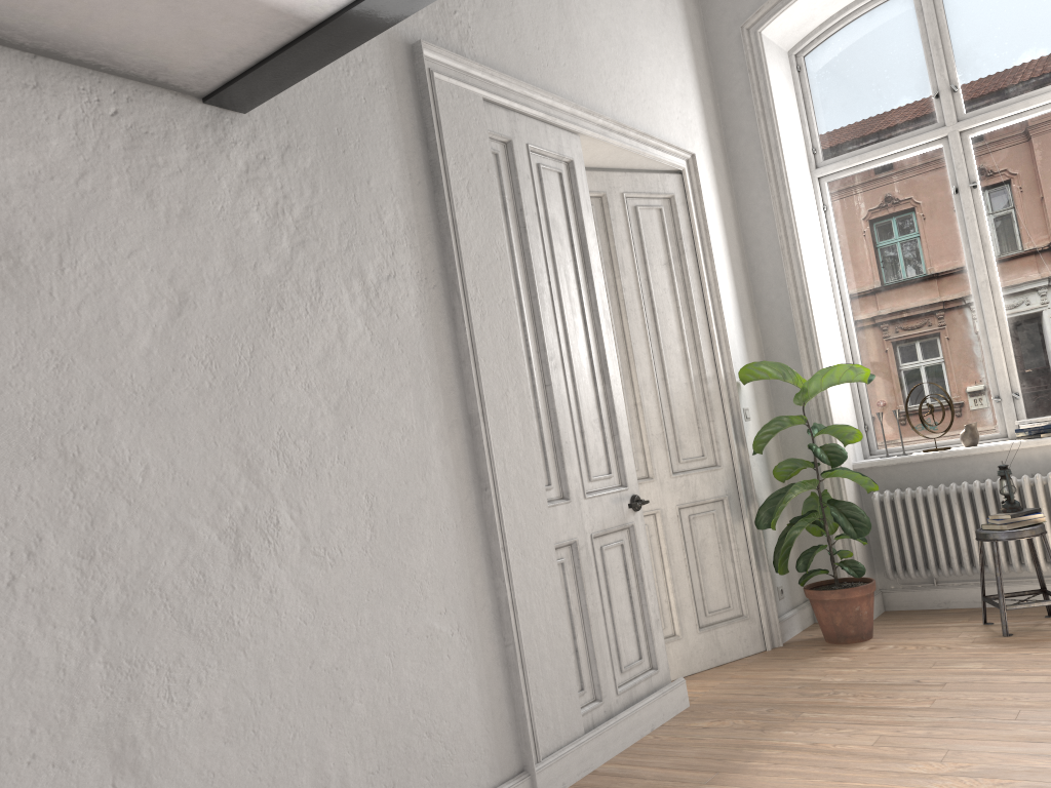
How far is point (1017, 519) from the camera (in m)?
4.821
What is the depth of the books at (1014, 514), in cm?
483.6
